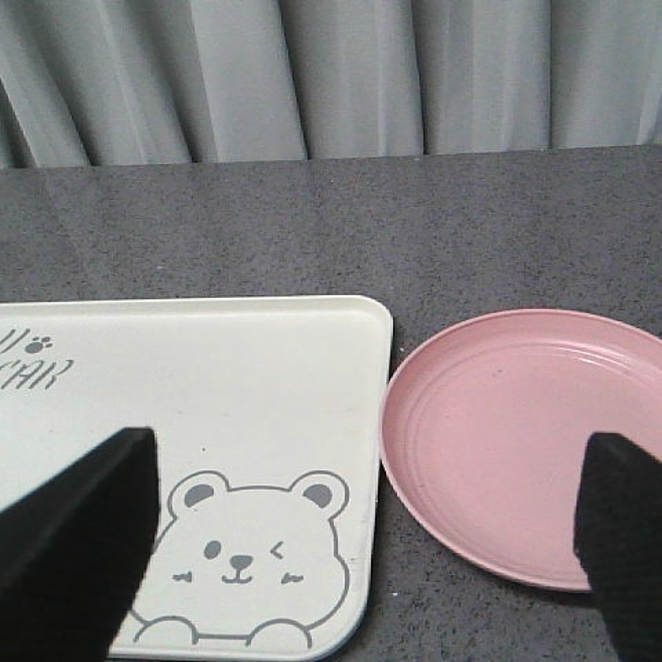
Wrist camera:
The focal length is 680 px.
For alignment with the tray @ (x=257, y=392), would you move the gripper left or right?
Looks like left.
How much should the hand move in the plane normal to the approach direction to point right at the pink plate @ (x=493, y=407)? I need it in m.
The gripper should go 0.077 m right and 0.138 m down.
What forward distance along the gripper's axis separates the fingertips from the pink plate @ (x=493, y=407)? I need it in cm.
Still 27.2 cm.
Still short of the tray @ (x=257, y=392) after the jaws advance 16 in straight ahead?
Nope.
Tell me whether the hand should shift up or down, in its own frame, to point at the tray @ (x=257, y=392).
To aim directly at the tray @ (x=257, y=392), the end effector must shift, in its own frame, down.
